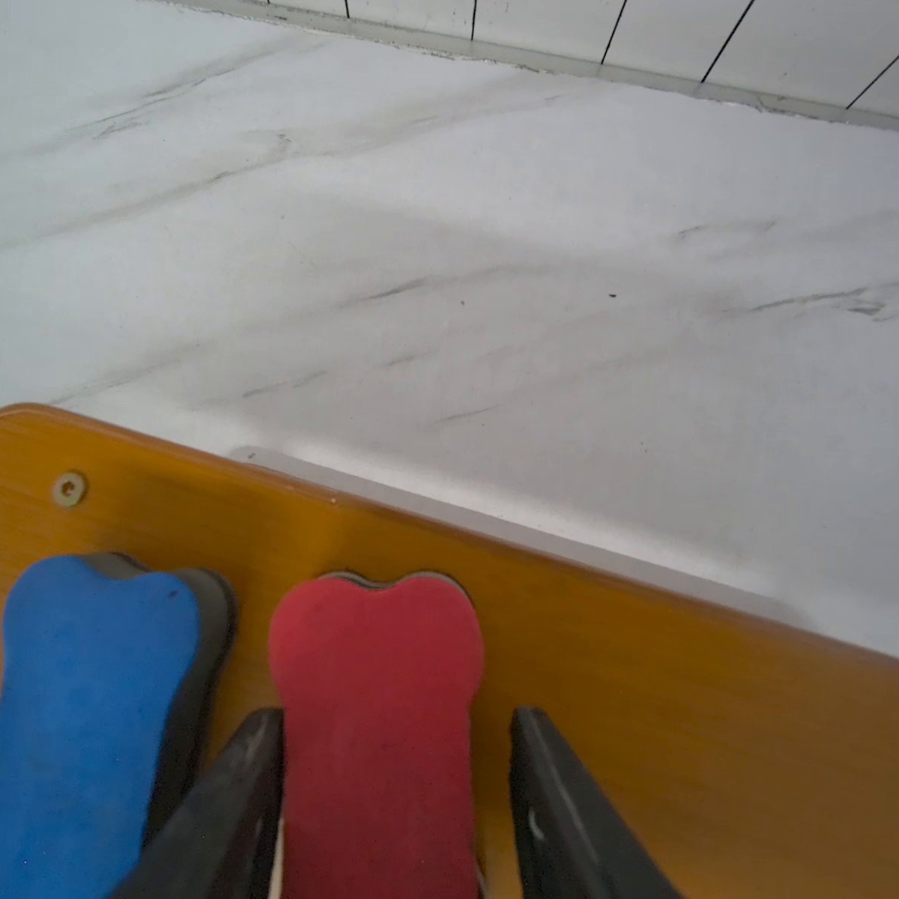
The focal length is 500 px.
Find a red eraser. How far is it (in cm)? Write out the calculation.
Pixel: (378, 661)
Opposite edges: (285, 735), (470, 735)
Apparent size = 470 − 285 = 185 px
Actual size ≈ 3.0 cm
Depth = focal length × actual size ÷ apparent size = 500 × 3.0 ÷ 185 = 8.1 cm
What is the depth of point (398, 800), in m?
0.08
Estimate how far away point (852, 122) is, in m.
0.28
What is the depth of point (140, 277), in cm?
28.5
